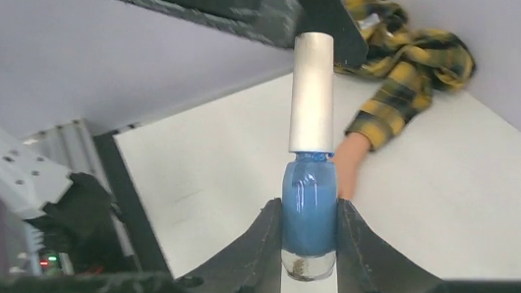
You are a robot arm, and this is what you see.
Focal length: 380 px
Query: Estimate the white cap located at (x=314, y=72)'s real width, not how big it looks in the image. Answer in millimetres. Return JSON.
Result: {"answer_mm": 15}
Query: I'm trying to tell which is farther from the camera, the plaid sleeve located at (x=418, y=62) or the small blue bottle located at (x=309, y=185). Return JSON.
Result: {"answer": "plaid sleeve"}
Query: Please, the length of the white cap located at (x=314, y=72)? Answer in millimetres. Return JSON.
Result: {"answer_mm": 43}
